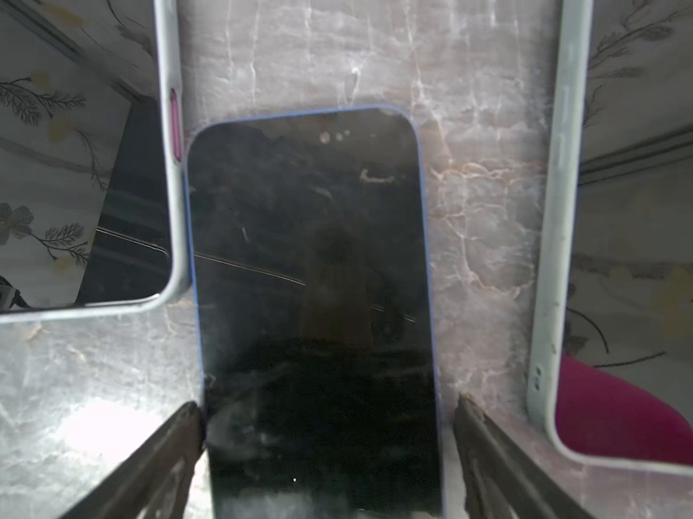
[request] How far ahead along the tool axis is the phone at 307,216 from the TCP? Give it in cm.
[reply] 2.4 cm
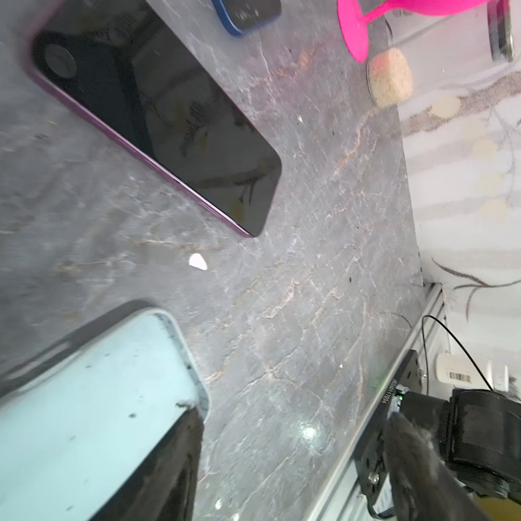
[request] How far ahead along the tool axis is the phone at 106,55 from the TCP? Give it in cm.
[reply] 10.6 cm
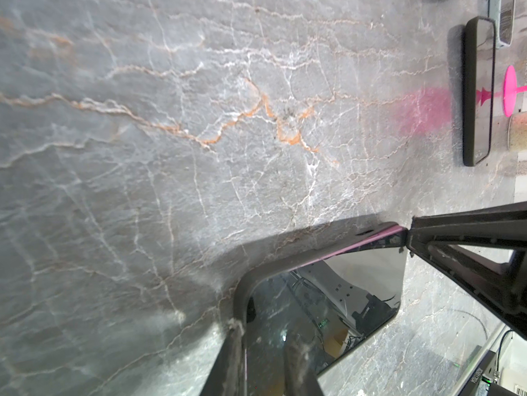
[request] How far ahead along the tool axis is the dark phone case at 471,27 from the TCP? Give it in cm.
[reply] 23.5 cm
